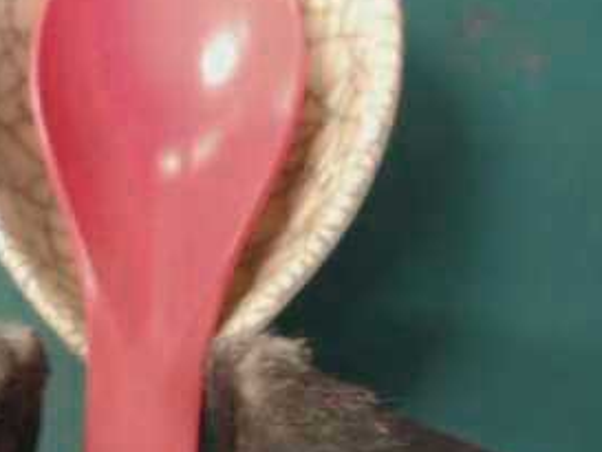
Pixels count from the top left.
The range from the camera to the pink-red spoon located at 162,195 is nineteen centimetres.
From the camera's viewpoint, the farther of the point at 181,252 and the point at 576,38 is the point at 576,38.
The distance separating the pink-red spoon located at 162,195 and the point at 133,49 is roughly two centimetres.
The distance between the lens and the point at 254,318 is eighteen centimetres.
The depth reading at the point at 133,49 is twenty centimetres.
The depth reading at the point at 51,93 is twenty centimetres.
